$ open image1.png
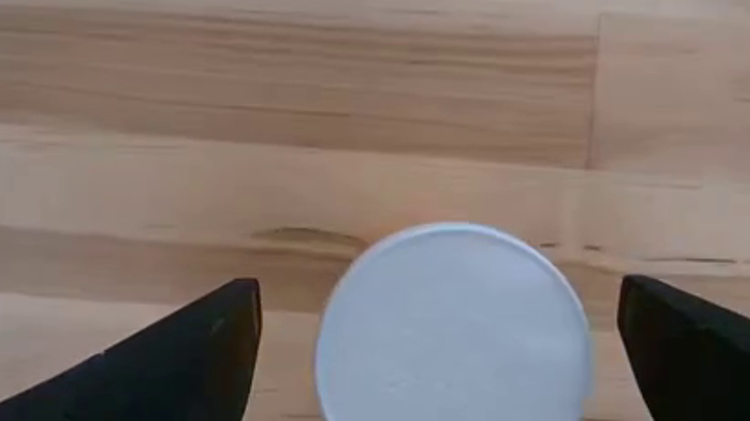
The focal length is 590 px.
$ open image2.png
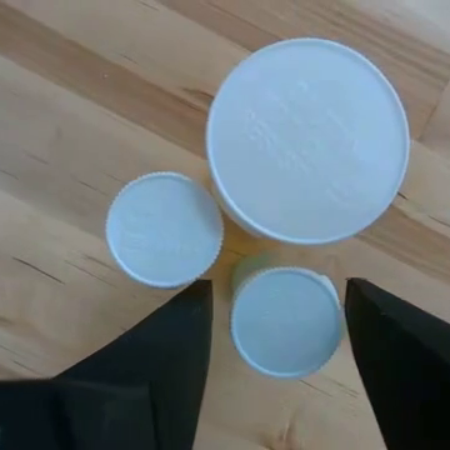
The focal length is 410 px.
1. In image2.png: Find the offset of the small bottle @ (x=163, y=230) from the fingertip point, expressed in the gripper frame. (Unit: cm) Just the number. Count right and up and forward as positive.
-3.0, 2.2, -1.1
